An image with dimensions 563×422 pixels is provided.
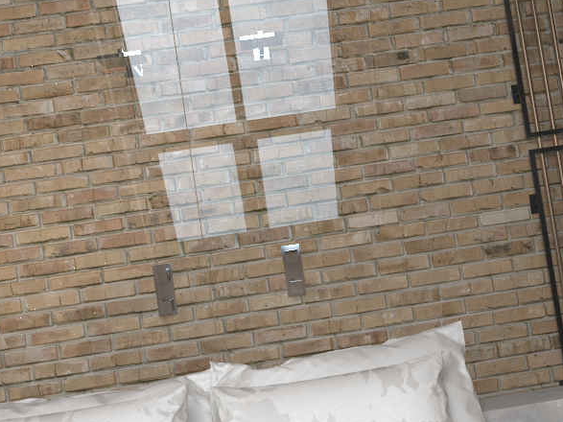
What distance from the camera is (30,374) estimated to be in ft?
10.0

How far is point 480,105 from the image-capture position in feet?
10.2

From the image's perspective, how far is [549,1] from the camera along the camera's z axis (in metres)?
3.14

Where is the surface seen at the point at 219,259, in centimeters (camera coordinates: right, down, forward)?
(-22, 17, 307)

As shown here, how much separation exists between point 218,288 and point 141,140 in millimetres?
602

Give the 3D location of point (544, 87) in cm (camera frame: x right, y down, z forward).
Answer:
(98, -46, 312)

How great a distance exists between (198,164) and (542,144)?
1268 millimetres

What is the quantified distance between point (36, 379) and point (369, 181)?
138cm

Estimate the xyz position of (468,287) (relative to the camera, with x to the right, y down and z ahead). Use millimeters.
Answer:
(681, 278, 3081)

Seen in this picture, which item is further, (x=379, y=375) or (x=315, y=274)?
(x=315, y=274)

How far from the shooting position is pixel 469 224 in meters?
3.09

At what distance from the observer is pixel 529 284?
3.08m

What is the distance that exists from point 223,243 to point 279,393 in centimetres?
70

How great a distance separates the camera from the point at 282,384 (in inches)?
103

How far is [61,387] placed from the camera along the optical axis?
305cm

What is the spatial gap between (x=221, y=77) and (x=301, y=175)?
1.52 feet

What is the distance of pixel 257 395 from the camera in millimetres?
2569

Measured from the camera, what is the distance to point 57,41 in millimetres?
3105

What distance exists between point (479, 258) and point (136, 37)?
58.5 inches
